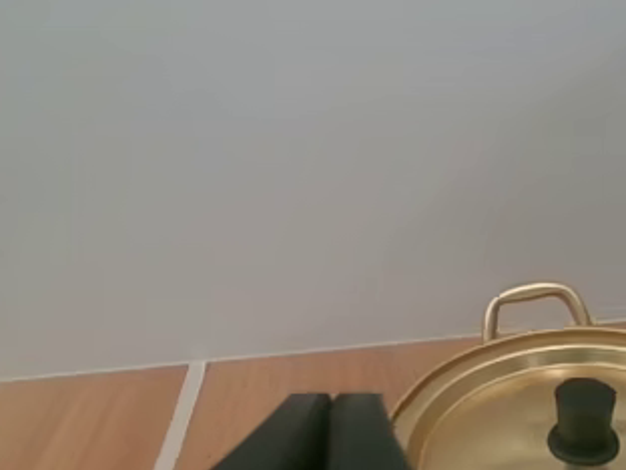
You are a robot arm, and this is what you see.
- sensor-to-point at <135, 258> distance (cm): 51.0
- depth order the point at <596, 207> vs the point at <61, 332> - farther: point at <61, 332>
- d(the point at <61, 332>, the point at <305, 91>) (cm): 23.4
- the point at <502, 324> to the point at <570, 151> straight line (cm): 12.7
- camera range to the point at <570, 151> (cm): 45.2
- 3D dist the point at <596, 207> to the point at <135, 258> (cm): 29.1
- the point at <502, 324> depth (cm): 51.0
